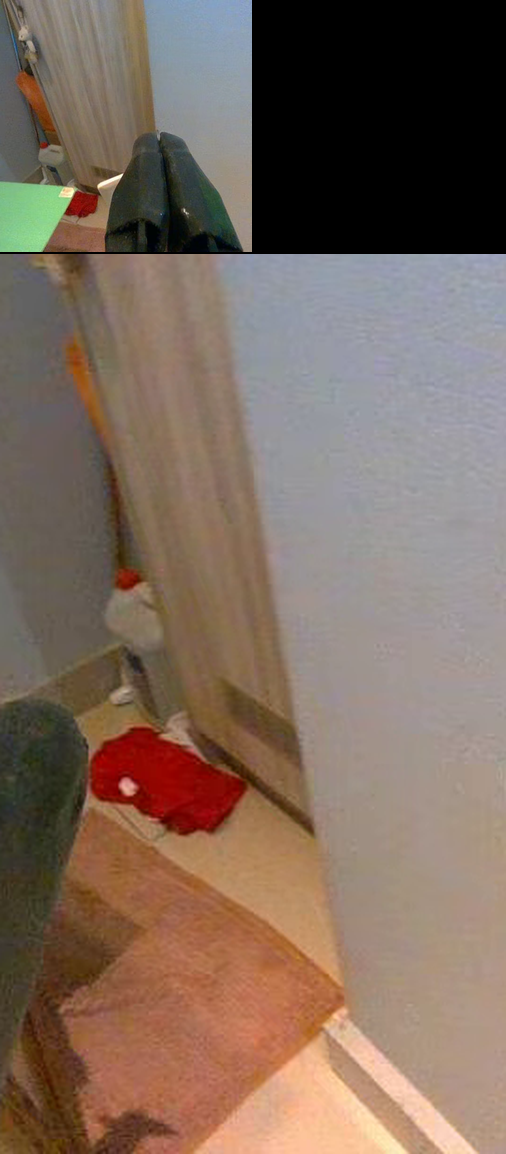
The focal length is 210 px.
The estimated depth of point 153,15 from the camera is 0.38 m.
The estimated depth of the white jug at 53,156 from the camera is 1.06 m.
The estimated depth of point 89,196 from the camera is 1.06 m.
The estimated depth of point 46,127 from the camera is 1.09 m.
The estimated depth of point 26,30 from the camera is 0.73 m.
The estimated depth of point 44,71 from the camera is 0.81 m.
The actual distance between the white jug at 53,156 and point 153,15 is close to 0.86 m.
